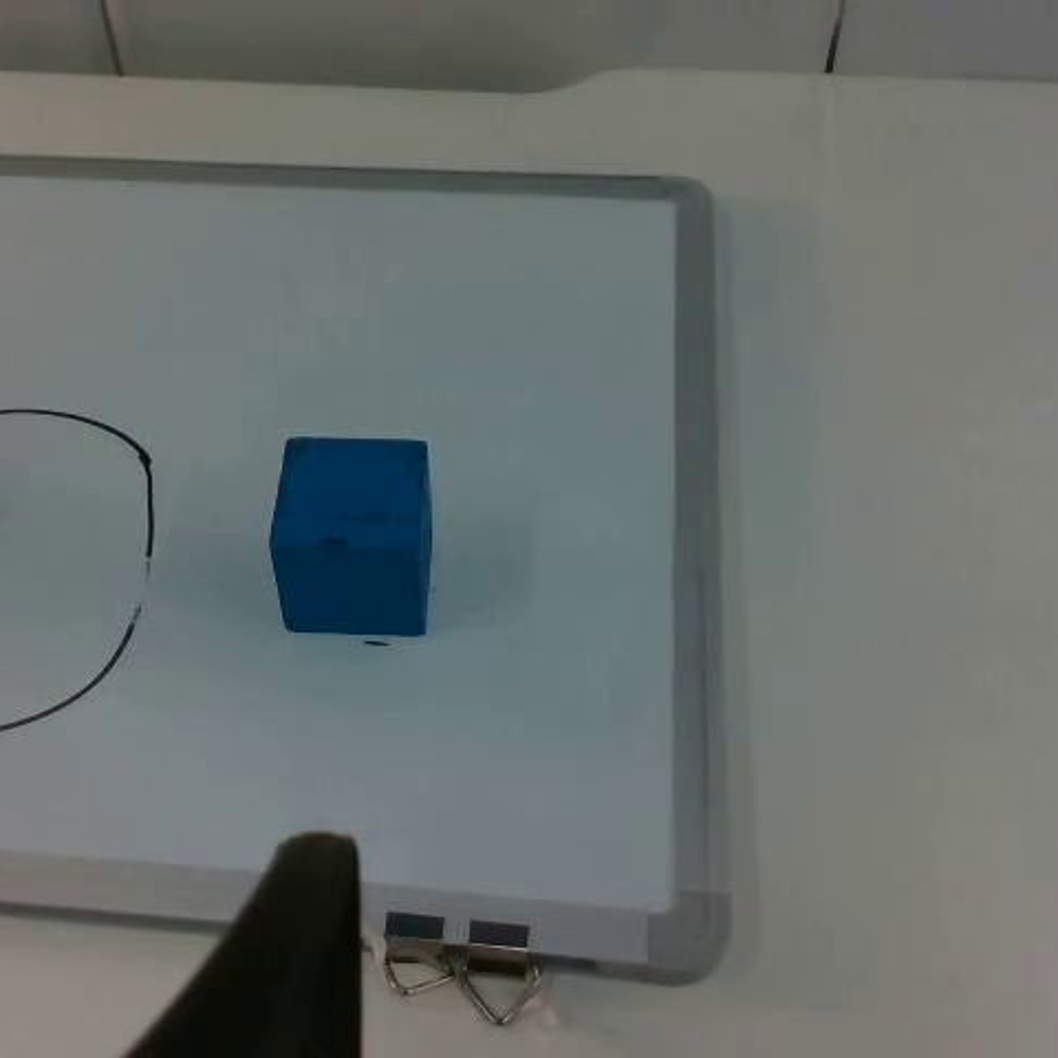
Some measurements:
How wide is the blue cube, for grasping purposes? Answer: 2.0 inches.
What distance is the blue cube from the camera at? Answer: 16.7 inches.
